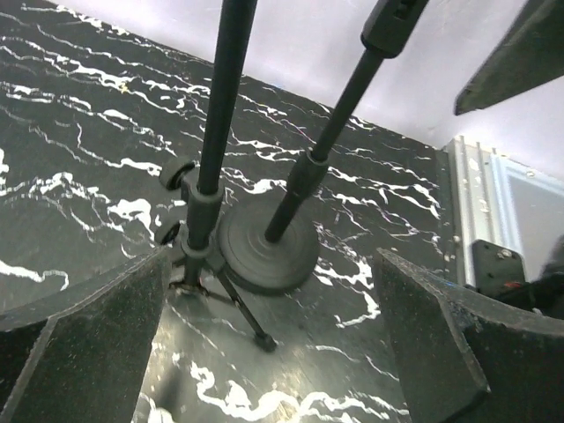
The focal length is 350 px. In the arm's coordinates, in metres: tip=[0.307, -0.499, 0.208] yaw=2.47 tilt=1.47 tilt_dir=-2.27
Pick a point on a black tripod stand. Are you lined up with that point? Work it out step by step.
Black tripod stand: at (261, 250)
Spot straight below the gripper: (218, 350)
Offset right in the image ≈ 0.030 m
Offset up in the image ≈ 0.092 m
Image right, in the arm's axes = (cos(yaw), sin(yaw)) = (cos(2.47), sin(2.47)) = (-0.783, 0.622)
Image up, in the arm's axes = (-sin(yaw), cos(yaw)) = (-0.622, -0.783)
Move = offset right × image right + offset up × image up = 0.030 × (-0.783, 0.622) + 0.092 × (-0.622, -0.783) = (-0.081, -0.053) m
Target = tip + move = (0.307, -0.499) + (-0.081, -0.053) = (0.226, -0.552) m
Length of the move = √((-0.081)² + (-0.053)²) = 0.097 m
Lined up (within 0.02 m)? 0.097 ≥ 0.02, so no
